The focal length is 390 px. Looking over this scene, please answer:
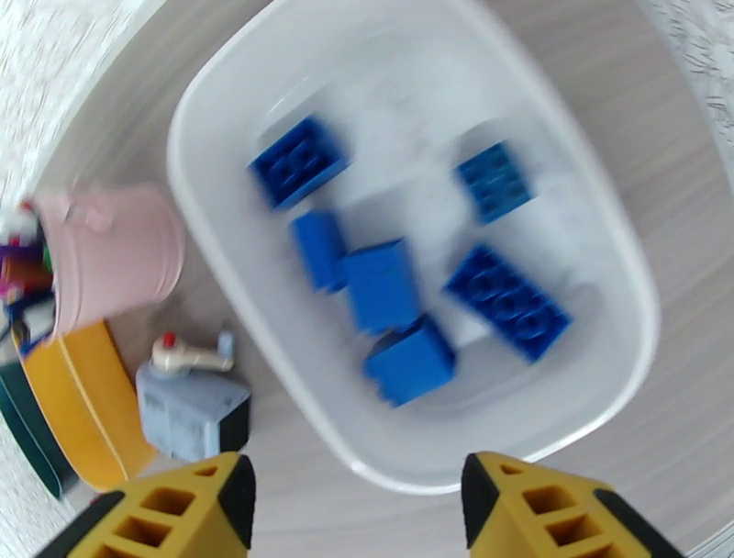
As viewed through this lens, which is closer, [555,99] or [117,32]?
[555,99]

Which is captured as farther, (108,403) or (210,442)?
(108,403)

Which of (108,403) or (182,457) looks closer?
(182,457)

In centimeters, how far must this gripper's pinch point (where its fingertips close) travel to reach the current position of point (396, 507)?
20.5

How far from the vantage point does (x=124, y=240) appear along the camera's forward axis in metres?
0.20

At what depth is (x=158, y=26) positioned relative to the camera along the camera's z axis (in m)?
0.23

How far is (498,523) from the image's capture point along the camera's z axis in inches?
2.52

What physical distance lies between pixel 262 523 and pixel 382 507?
5.23 inches

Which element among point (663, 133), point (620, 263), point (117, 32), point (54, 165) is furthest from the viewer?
point (54, 165)

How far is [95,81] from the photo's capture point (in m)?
0.26

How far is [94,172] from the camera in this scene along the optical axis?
0.906ft

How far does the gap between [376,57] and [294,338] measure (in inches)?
6.20

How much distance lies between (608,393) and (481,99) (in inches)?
6.27

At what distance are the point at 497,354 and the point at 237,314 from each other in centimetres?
17.0

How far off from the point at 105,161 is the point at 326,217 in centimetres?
23.2

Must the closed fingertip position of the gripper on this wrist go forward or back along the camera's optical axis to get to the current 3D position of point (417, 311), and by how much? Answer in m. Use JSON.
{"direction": "forward", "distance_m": 0.100}

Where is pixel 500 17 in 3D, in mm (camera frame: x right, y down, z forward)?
(78, -152, 168)

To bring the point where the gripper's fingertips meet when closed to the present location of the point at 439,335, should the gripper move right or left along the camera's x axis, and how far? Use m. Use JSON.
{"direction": "right", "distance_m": 0.038}

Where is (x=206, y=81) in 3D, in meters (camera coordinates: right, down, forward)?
(-0.077, -0.099, 0.157)

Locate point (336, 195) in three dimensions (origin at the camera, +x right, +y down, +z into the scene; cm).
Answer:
(-1.6, -5.0, 21.3)

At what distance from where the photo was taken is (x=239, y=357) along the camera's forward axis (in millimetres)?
262

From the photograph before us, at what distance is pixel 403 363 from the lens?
0.19m

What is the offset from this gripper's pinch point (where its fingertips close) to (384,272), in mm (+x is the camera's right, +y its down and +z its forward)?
(7, -55, 94)

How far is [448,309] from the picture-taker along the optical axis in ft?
0.69

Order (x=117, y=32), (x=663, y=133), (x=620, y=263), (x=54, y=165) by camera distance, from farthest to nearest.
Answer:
(x=54, y=165) → (x=117, y=32) → (x=663, y=133) → (x=620, y=263)

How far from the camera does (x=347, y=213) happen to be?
214mm

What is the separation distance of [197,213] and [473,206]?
13.3cm
